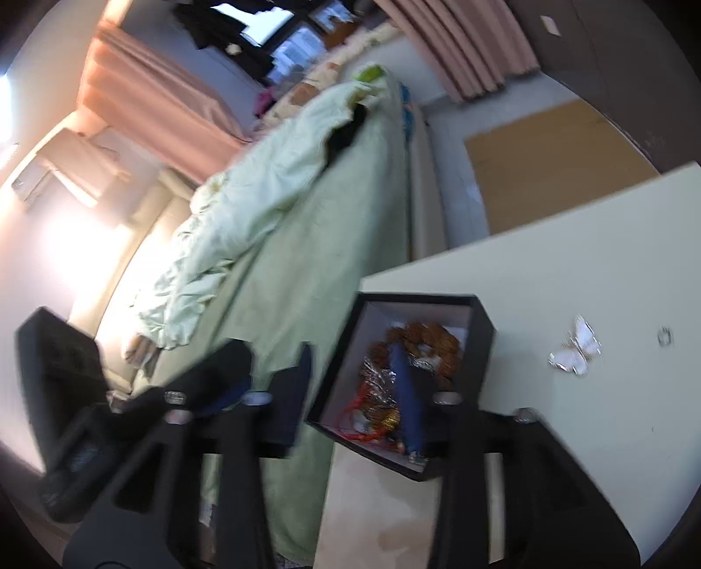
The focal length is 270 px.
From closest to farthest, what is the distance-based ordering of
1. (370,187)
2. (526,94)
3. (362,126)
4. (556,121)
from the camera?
(370,187)
(362,126)
(556,121)
(526,94)

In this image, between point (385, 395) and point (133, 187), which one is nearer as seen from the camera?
point (385, 395)

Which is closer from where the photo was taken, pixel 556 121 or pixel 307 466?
pixel 307 466

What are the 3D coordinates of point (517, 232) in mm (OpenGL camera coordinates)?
(155, 45, -215)

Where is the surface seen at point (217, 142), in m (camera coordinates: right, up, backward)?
(-1.022, 1.062, -1.683)

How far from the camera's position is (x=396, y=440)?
16.6 centimetres

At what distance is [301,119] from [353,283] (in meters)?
0.602

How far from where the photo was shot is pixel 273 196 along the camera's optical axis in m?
0.638

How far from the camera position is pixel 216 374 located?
0.318ft

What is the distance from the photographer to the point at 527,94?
0.919 meters

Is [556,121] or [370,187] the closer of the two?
[370,187]

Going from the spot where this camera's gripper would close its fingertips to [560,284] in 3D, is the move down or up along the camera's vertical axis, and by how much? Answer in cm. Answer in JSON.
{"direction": "up", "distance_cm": 3.3}

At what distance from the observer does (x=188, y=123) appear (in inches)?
59.59

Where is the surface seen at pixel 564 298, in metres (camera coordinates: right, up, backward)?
(0.163, -0.014, -0.158)

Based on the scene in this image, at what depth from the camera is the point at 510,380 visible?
161 millimetres

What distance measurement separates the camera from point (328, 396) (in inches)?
7.96

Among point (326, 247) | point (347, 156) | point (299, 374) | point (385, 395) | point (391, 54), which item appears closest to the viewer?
point (299, 374)

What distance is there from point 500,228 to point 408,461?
80.0 cm

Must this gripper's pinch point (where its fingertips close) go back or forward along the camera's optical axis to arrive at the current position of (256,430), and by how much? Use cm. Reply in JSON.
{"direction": "back", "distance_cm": 6.3}

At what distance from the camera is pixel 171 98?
1.282m

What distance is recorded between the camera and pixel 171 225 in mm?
1916

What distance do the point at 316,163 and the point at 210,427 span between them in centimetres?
66.2

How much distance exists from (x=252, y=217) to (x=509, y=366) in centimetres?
65.7

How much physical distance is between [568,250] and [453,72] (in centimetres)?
144.3

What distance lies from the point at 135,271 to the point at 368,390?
7.181 feet

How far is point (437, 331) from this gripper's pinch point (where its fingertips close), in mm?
96

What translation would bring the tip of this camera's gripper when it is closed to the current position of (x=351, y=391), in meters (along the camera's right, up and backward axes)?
(-0.001, -0.058, -0.086)
